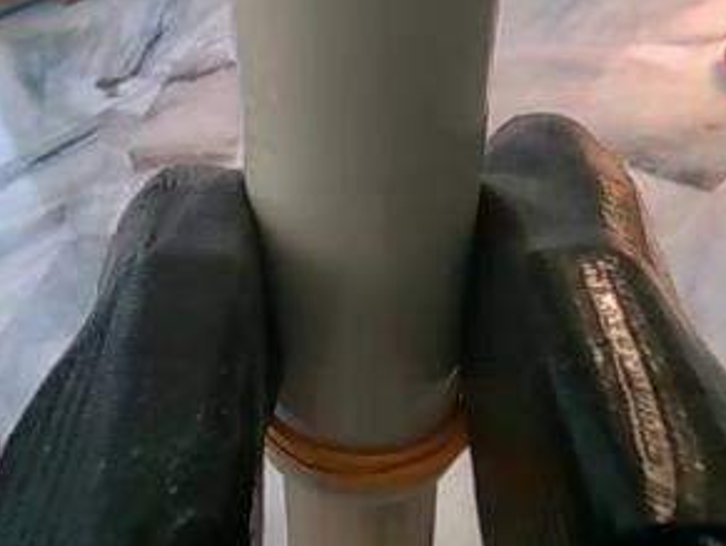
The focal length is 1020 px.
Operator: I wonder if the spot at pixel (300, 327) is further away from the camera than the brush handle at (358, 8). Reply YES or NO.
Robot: YES.
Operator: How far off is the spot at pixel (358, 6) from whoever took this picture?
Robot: 0.069 m, roughly.
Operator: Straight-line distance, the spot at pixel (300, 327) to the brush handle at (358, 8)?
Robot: That's roughly 0.031 m.
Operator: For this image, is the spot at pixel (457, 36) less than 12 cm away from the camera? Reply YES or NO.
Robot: YES.
